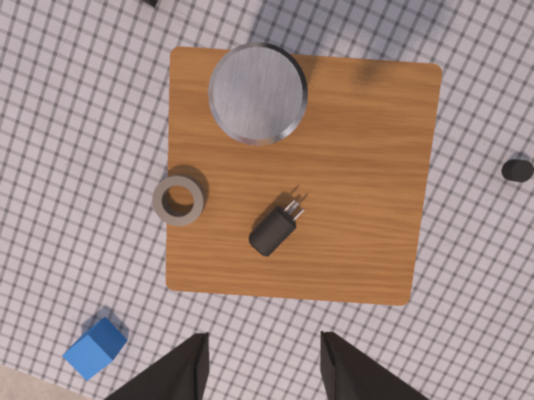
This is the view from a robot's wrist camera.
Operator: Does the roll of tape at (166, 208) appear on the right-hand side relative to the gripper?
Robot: no
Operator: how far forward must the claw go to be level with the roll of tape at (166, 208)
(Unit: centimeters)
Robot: Roughly 22.3 cm ahead of the tips.
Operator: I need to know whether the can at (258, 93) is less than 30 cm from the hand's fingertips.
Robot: yes
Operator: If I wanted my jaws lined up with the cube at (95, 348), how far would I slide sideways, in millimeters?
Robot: Roughly 170 mm left.
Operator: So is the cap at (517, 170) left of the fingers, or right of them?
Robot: Confirmed: right.
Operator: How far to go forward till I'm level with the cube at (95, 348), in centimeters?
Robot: Approx. 20.9 cm.
